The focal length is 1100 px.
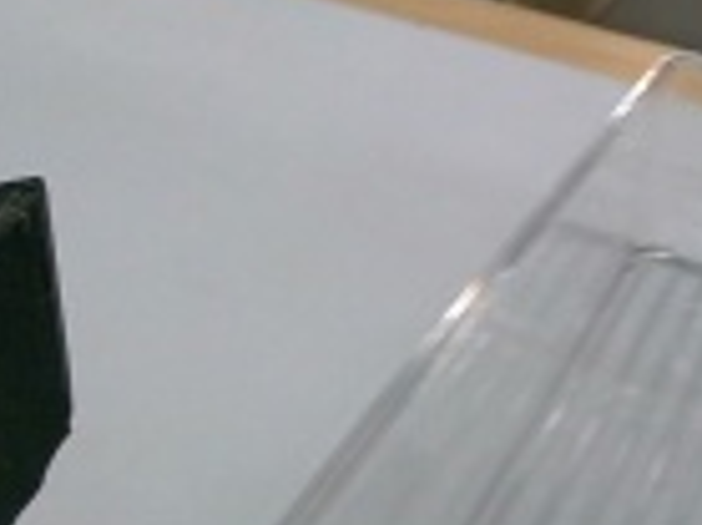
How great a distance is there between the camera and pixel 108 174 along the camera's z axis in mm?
400

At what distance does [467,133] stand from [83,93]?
0.509 feet

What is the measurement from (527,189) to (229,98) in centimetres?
13.1

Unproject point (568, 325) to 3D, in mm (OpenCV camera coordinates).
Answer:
(68, 19, 337)

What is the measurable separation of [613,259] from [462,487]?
0.113 metres

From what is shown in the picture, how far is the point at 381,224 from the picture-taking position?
0.380 metres

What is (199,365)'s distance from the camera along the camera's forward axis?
319 millimetres

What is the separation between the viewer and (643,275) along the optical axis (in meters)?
0.357

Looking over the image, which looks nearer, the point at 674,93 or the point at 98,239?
the point at 674,93

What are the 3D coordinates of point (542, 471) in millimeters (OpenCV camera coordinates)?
(51, 54, 288)

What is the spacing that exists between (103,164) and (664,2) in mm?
1886

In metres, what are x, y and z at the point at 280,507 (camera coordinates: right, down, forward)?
(-0.016, 0.060, 0.280)

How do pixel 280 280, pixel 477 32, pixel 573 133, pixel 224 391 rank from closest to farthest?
1. pixel 224 391
2. pixel 280 280
3. pixel 573 133
4. pixel 477 32

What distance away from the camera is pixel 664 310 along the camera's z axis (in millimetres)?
342

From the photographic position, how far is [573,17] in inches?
75.15

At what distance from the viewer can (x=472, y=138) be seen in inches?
16.94

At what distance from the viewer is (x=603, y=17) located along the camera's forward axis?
2.022m

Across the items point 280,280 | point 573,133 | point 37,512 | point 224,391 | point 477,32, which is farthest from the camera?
point 477,32

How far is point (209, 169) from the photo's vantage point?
1.335 ft

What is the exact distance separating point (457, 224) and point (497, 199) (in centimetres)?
2.4

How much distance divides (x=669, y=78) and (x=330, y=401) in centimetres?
13.9

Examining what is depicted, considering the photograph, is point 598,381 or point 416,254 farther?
point 416,254

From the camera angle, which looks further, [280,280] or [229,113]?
[229,113]
